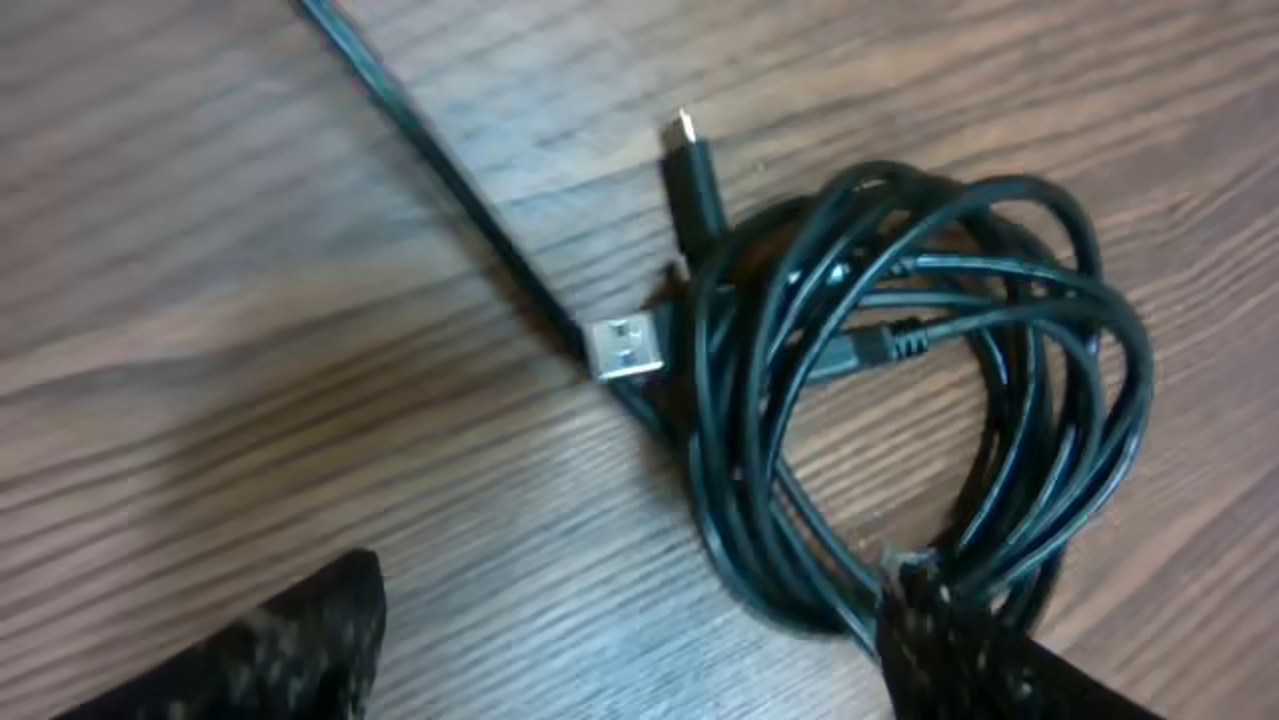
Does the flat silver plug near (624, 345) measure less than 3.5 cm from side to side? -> yes
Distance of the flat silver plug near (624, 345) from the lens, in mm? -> approximately 132 mm
